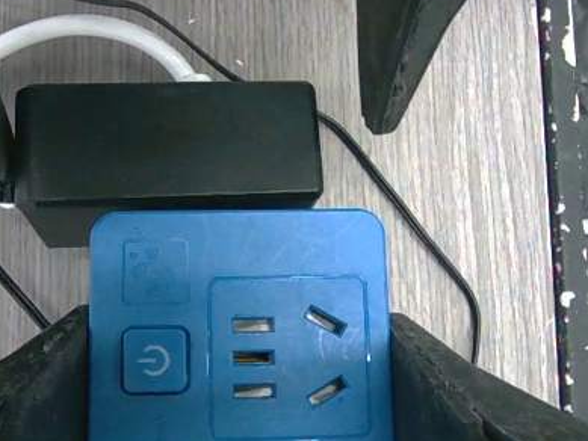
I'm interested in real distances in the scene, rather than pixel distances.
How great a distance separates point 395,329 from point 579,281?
4.90 inches

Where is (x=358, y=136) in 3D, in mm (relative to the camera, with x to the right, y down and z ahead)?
(22, -29, 233)

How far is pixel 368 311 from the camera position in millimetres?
129

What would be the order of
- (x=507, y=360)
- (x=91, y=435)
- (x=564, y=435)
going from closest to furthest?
(x=564, y=435) → (x=91, y=435) → (x=507, y=360)

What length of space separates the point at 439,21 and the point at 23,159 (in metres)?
0.092

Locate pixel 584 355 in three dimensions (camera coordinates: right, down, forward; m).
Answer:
(0.097, 0.045, 0.223)

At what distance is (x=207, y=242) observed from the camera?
12.8 cm

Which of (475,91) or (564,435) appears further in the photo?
(475,91)

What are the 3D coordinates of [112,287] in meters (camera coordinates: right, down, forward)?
(-0.035, 0.013, 0.124)

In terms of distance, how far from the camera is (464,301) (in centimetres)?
22.5

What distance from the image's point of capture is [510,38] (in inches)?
9.44

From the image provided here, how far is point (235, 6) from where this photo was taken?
23.9cm

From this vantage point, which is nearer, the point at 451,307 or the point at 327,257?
the point at 327,257

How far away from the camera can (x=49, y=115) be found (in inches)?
5.73

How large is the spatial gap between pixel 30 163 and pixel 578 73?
18.9 centimetres

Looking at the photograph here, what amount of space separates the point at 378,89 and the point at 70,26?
0.123 meters

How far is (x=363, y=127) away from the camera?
233mm

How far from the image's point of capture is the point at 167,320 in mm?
123

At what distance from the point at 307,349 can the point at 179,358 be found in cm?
2.5

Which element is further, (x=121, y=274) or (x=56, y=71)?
(x=56, y=71)

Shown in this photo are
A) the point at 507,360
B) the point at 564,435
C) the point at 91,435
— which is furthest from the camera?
the point at 507,360

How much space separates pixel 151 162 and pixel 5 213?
0.346 feet

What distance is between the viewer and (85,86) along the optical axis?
149mm
